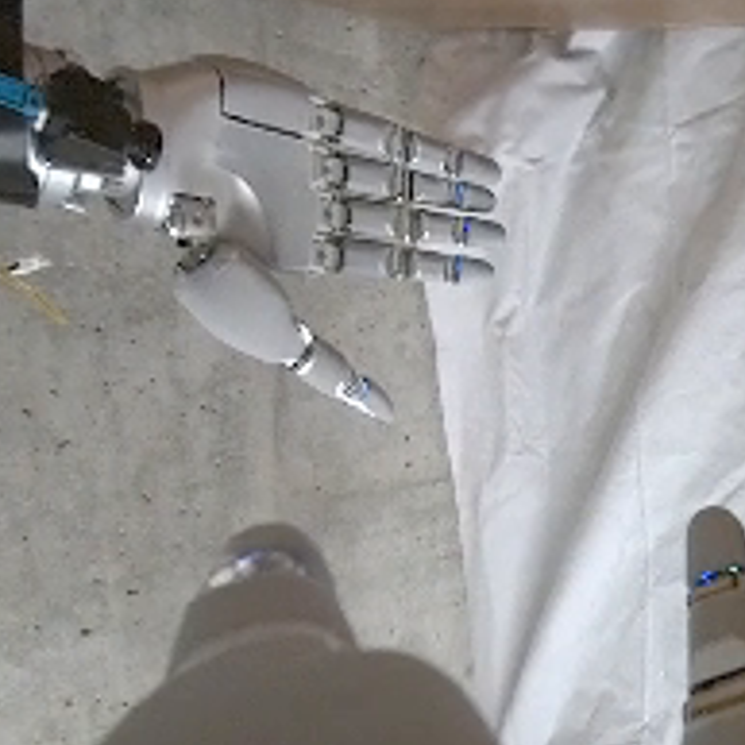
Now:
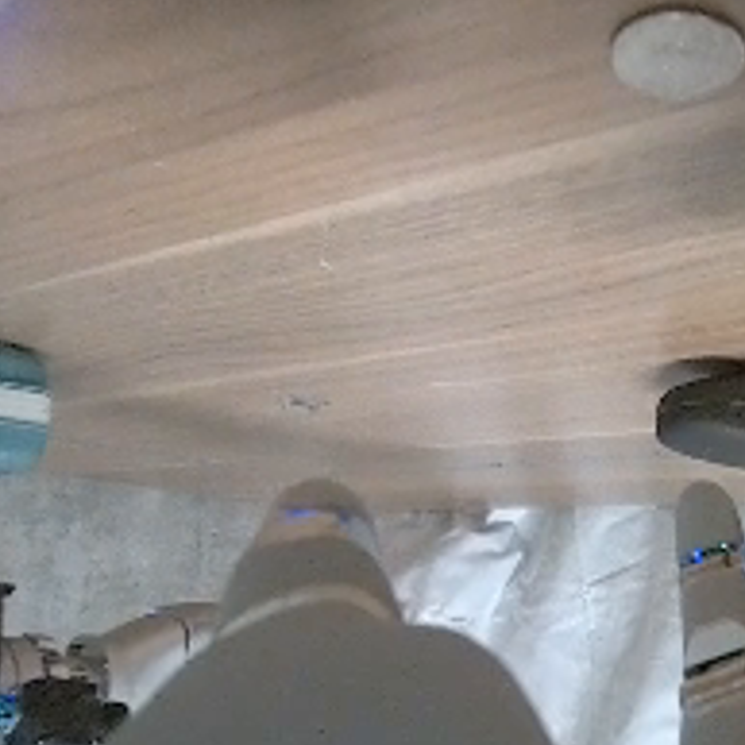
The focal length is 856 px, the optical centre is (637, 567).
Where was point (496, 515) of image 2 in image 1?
[578, 39]
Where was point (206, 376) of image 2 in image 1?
out of view
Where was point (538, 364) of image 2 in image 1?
out of view
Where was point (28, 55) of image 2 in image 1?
out of view
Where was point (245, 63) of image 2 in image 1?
out of view
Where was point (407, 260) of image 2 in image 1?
out of view
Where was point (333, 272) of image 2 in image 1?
out of view
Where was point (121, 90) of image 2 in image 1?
out of view
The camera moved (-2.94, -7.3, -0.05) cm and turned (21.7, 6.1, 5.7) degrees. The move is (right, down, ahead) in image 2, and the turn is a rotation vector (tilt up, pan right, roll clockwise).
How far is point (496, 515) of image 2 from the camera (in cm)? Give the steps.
In image 1: (578, 39)
Lens distortion: small, but non-square pixels can throw off triangulation
Estimated depth ~ 98.1 cm
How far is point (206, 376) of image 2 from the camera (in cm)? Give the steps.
In image 1: out of view, so can't triangulate
Estimated depth ~ 40.7 cm
